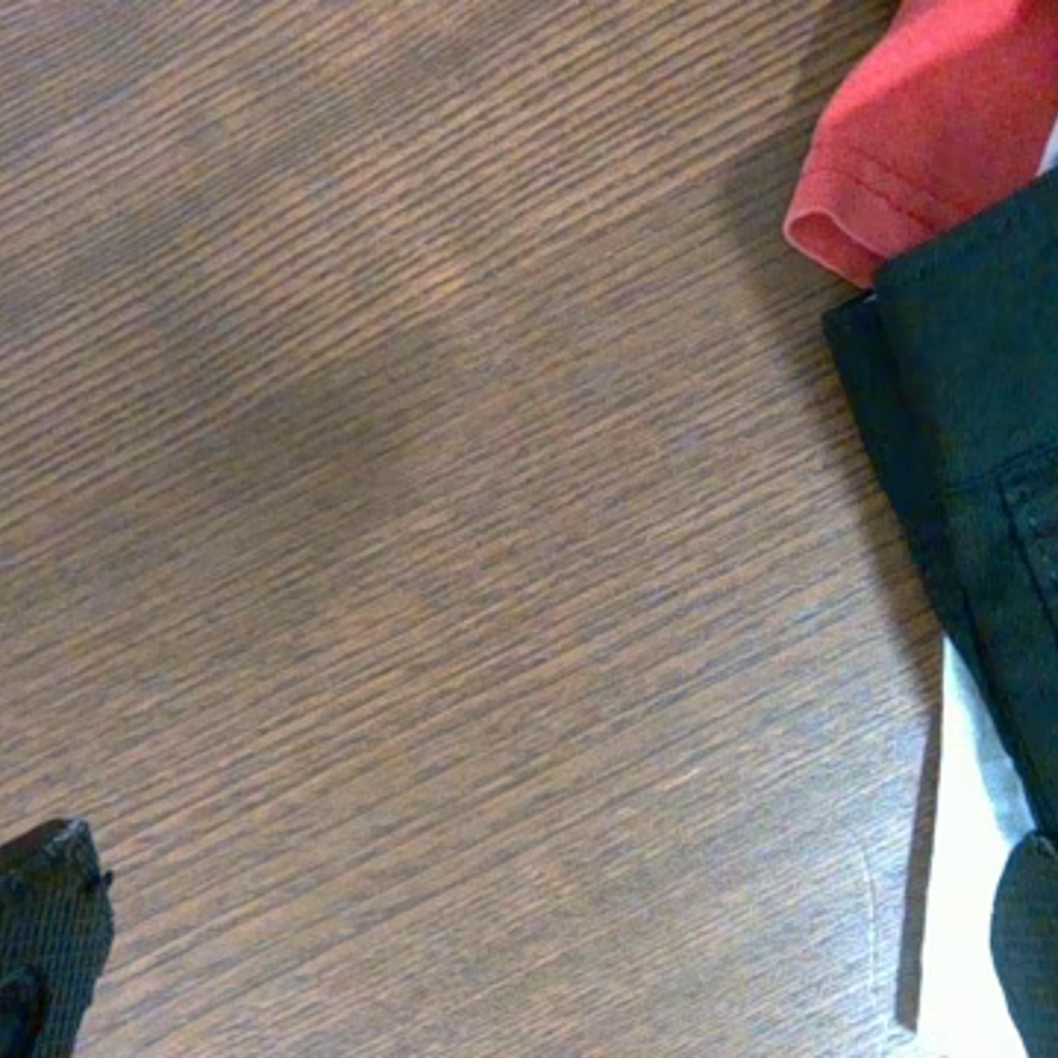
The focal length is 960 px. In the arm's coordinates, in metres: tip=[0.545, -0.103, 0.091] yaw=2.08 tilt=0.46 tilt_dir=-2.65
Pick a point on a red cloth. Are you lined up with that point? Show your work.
Red cloth: at (941, 113)
Where the gripper would land: (545, 715)
Offset right in the image ≈ 0.073 m
Offset up in the image ≈ 0.117 m
Image right, in the arm's axes = (cos(yaw), sin(yaw)) = (cos(2.08), sin(2.08)) = (-0.487, 0.873)
Image up, in the arm's axes = (-sin(yaw), cos(yaw)) = (-0.873, -0.487)
Move = offset right × image right + offset up × image up = 0.073 × (-0.487, 0.873) + 0.117 × (-0.873, -0.487) = (-0.138, 0.007) m
Target = tip + move = (0.545, -0.103) + (-0.138, 0.007) = (0.407, -0.096) m
Distance to move = √((-0.138)² + 0.007²) = 0.138 m
Lined up (within 0.02 m)? 0.138 ≥ 0.02, so no
